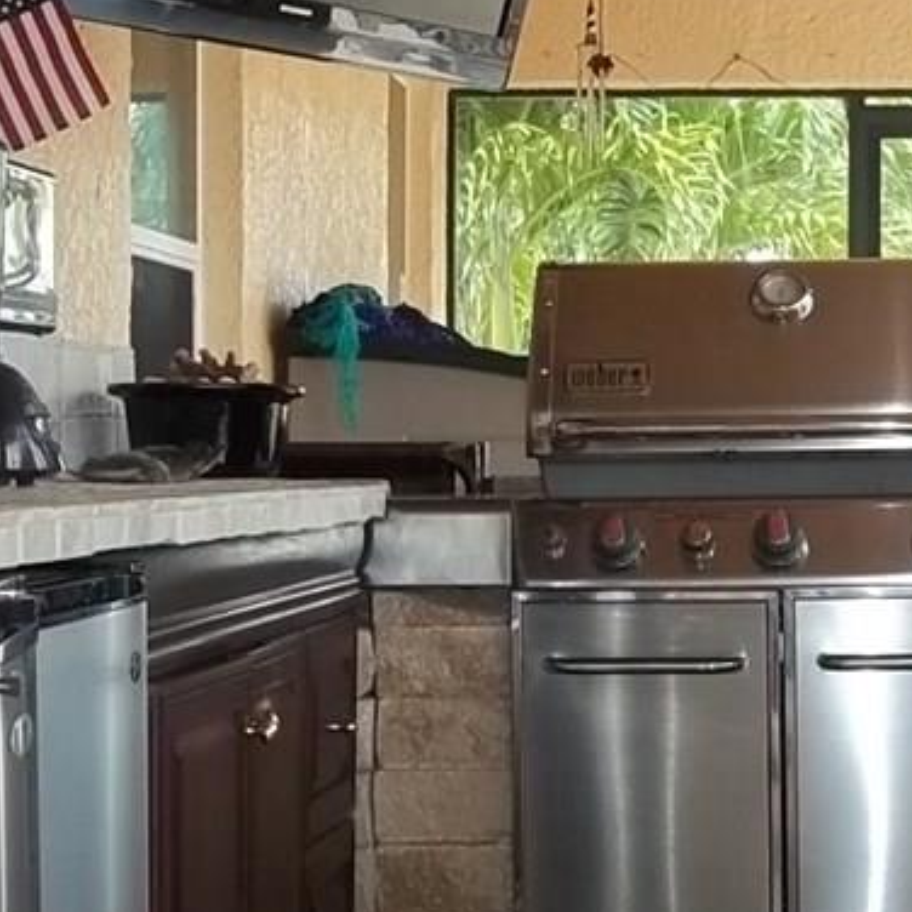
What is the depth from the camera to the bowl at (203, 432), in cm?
365.0
